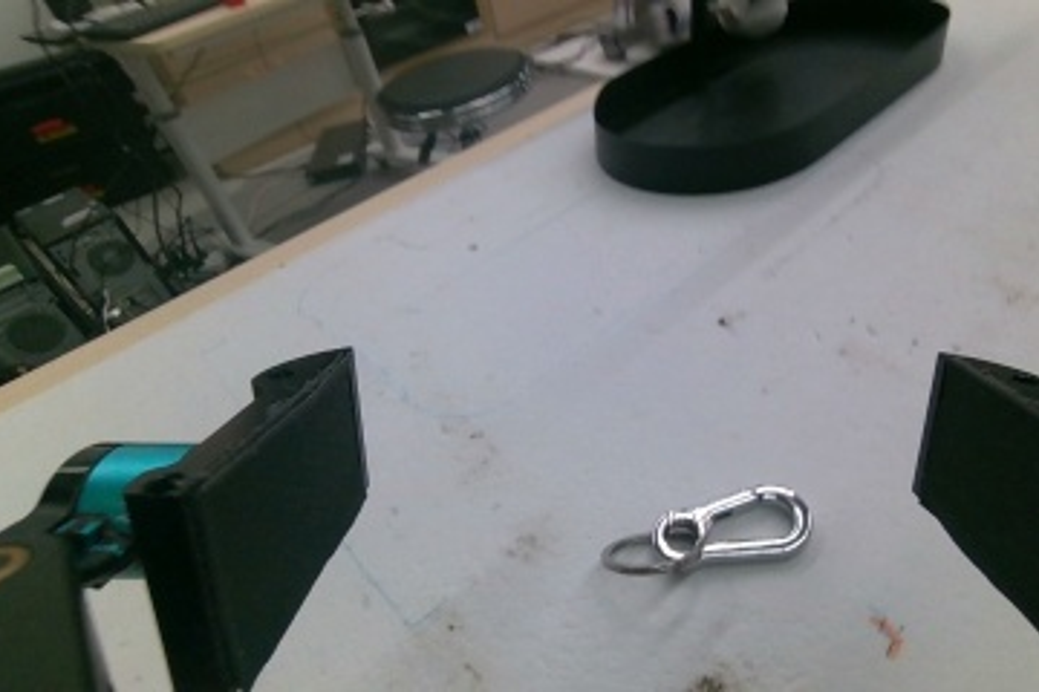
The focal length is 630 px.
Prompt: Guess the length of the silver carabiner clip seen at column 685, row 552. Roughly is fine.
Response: Approximately 6cm.

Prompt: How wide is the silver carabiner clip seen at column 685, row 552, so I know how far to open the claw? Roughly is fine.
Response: Best guess: 2cm.

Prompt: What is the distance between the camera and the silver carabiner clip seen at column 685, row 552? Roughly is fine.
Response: It's roughly 19cm from the lens.

